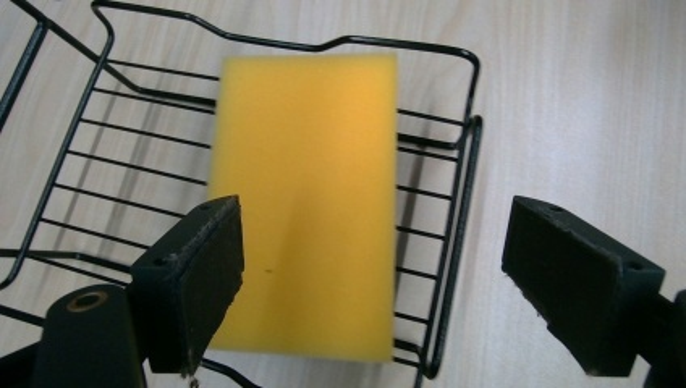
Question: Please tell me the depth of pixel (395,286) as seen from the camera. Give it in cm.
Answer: ~17.8 centimetres

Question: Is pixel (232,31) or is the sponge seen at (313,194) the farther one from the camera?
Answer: Pixel (232,31)

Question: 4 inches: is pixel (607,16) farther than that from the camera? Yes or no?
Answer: Yes

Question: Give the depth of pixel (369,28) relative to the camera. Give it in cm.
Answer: ~20.9 centimetres

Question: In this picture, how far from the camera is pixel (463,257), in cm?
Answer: ~17.8 centimetres

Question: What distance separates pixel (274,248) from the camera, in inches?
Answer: ~4.8 inches

